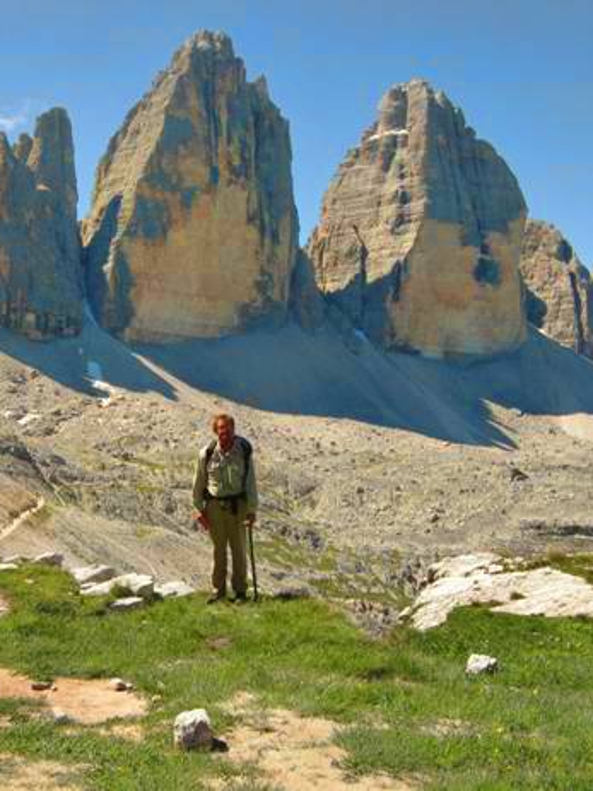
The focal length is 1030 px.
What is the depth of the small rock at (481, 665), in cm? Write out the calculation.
Edge pixels: (465, 663), (499, 663)
Physical size ≈ 38.9 cm
Apparent size = 499 - 465 = 34 px
Depth = focal length × physical size / apparent size = 1030 × 38.9 / 34 = 1178.4 cm
